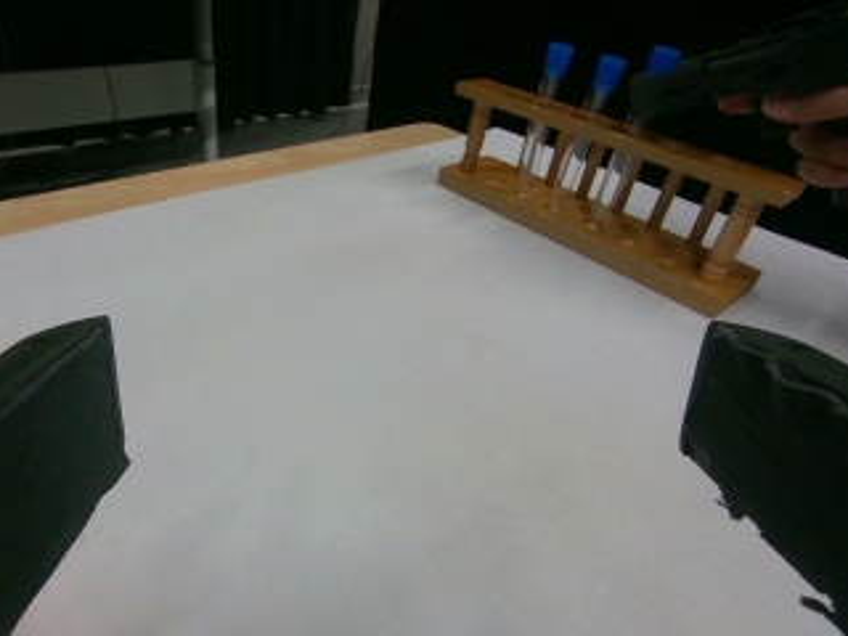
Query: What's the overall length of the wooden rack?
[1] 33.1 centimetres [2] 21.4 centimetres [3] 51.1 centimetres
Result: [2]
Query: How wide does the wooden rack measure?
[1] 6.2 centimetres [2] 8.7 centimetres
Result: [2]
